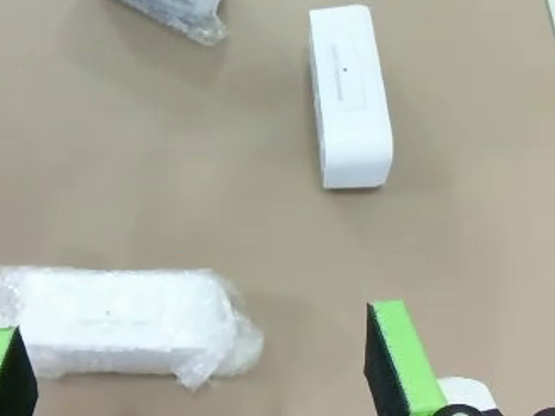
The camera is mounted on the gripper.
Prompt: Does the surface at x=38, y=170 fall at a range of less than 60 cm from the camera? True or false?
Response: true

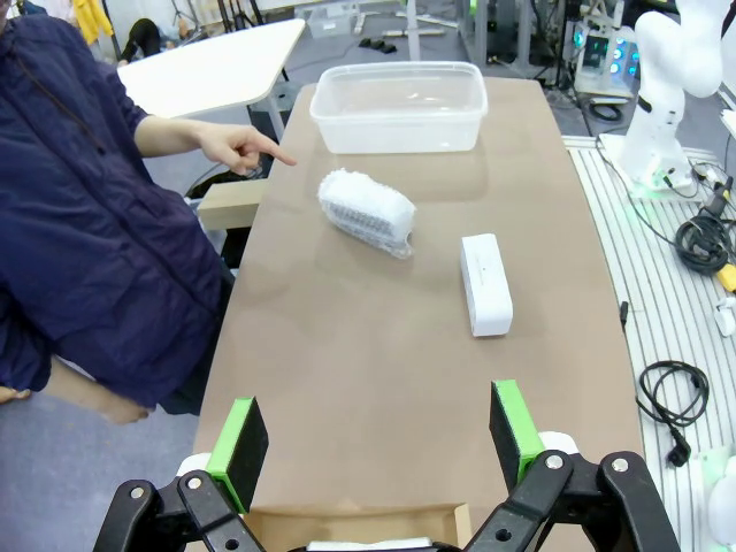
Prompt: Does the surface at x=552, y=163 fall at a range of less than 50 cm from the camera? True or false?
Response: false

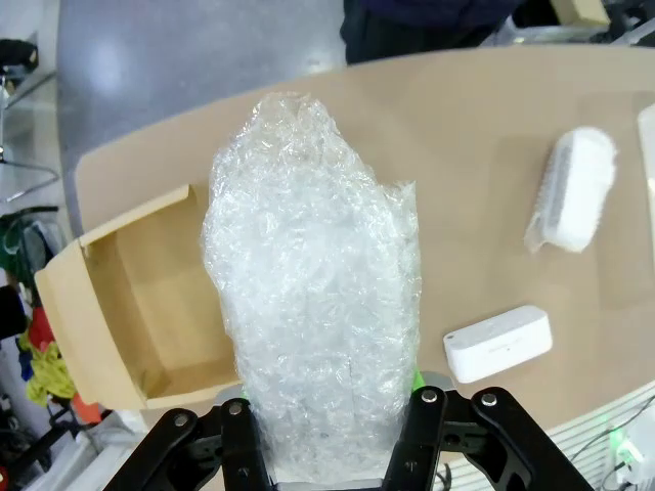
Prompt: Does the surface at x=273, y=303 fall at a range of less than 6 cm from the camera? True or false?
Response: false

